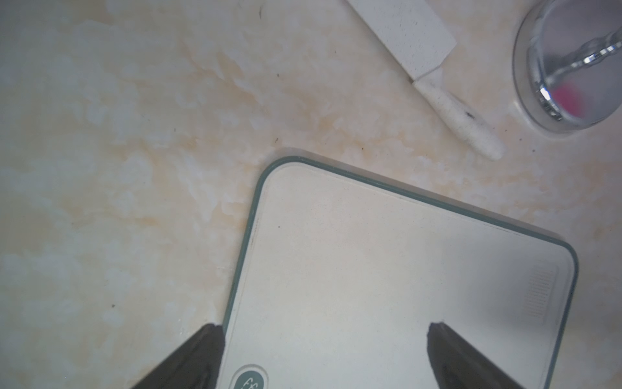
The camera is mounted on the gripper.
1. How far are the pincers' tips from the cutting board located at (366, 261) (mm)? Format: JSON
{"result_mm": 137}
